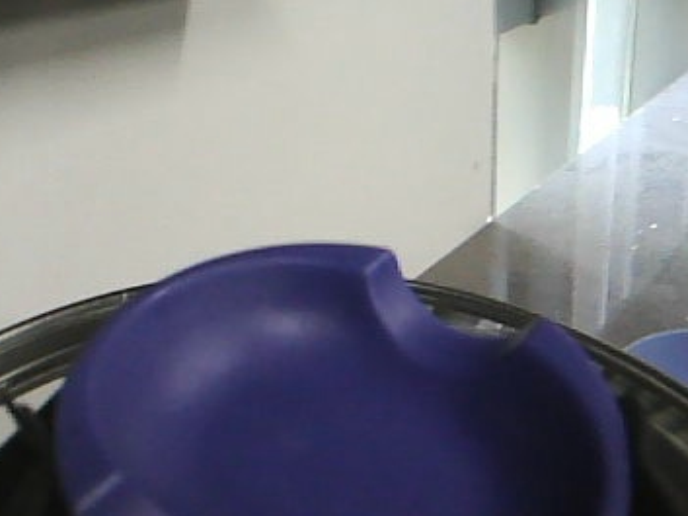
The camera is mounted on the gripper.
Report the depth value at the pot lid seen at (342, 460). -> Depth: 0.113 m.
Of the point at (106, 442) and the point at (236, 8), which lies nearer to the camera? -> Looks like the point at (106, 442).
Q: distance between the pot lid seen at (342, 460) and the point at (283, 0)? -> Around 0.468 m.
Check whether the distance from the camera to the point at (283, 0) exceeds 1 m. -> no
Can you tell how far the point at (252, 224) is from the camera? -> Roughly 0.577 m.
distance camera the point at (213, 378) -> That's 0.119 m.
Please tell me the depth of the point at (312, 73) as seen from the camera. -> Somewhere near 0.589 m.
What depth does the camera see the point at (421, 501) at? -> Depth: 0.108 m.
